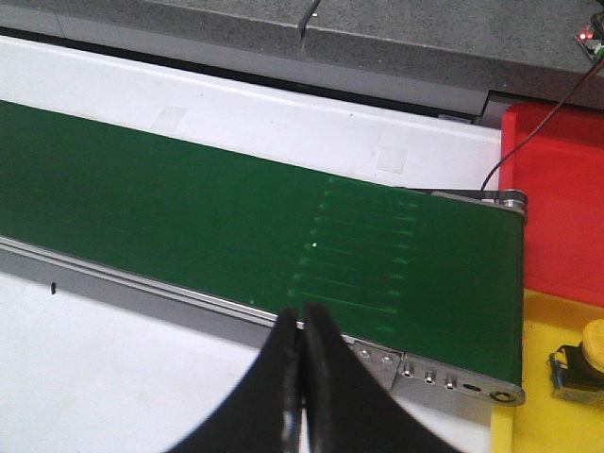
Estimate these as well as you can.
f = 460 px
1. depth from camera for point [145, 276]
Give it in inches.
Maybe 14.0 inches.
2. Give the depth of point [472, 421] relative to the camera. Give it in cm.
Point [472, 421] sits about 35.6 centimetres away.
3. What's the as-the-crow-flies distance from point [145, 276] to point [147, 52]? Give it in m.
Roughly 0.410 metres in a straight line.
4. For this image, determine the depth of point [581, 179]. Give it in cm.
Depth: 50.9 centimetres.
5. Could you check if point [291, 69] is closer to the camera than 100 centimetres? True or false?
true
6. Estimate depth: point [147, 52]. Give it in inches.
That's 25.5 inches.
